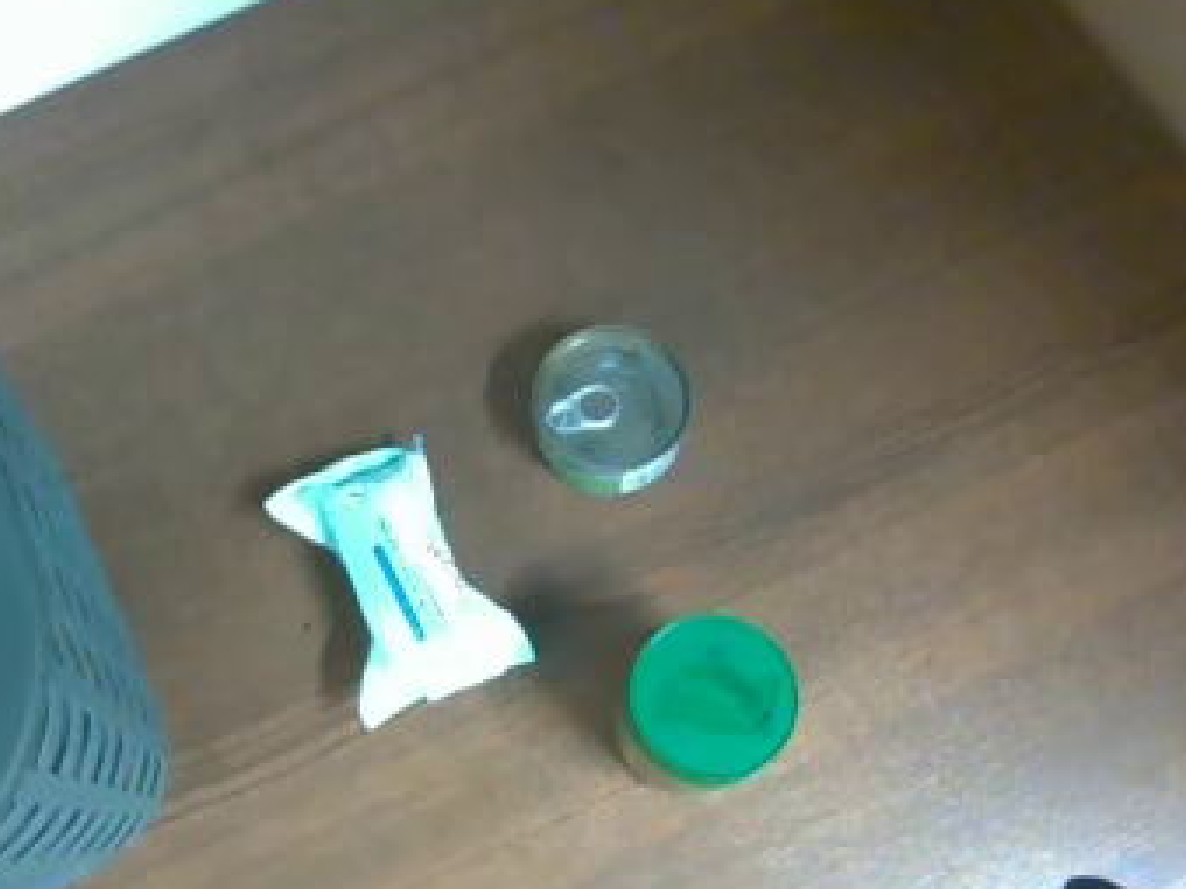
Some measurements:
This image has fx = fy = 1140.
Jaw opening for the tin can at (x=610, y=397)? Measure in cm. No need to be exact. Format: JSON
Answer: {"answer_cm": 7}
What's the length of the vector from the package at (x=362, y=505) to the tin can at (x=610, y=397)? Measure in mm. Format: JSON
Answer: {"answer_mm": 129}
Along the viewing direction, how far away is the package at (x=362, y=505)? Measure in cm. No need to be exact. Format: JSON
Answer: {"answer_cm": 53}
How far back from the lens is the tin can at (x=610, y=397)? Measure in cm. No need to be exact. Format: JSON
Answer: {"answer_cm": 54}
